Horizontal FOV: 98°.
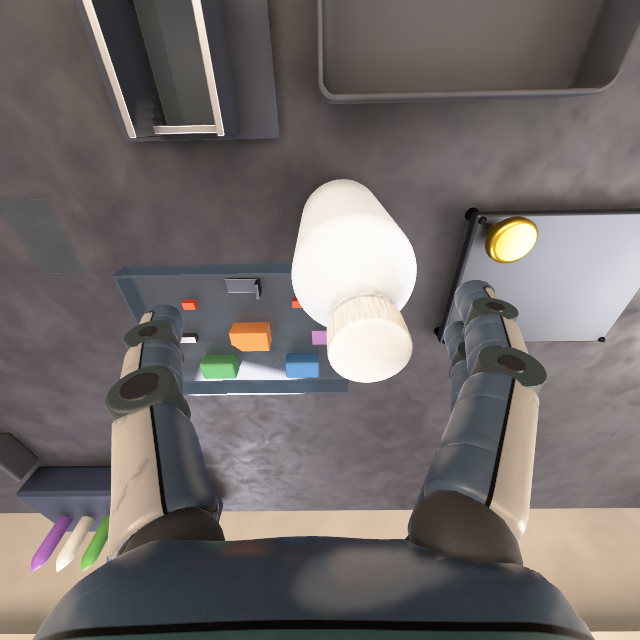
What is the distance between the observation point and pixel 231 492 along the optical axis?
0.552 metres

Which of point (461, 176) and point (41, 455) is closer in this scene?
point (461, 176)

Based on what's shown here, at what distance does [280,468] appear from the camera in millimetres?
499

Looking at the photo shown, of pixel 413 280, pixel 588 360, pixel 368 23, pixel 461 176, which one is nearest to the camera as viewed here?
pixel 413 280

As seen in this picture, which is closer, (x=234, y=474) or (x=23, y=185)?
(x=23, y=185)

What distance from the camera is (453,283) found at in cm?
27.4

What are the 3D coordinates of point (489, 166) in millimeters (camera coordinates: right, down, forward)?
(139, -126, 227)

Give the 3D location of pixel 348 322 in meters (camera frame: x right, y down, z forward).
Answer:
(0.010, 0.001, 0.098)

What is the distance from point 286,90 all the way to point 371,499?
0.663 metres

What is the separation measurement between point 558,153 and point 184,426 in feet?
1.033

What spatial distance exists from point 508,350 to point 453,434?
0.032 m

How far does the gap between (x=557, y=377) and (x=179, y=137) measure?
0.498m

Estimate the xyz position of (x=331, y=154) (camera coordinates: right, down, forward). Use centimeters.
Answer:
(0.9, -13.2, 22.2)

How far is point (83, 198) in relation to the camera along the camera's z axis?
241 millimetres

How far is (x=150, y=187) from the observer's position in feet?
0.773

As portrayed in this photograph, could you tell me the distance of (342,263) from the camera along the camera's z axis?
126mm

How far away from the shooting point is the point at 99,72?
19.0 cm

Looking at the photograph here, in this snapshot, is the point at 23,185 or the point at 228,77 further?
the point at 23,185

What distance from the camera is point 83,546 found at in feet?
5.415

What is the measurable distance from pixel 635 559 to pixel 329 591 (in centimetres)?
267.5

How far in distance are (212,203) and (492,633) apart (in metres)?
0.277

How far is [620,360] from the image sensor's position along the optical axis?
35.0cm

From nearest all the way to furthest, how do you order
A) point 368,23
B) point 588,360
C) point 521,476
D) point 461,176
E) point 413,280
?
1. point 521,476
2. point 413,280
3. point 368,23
4. point 461,176
5. point 588,360
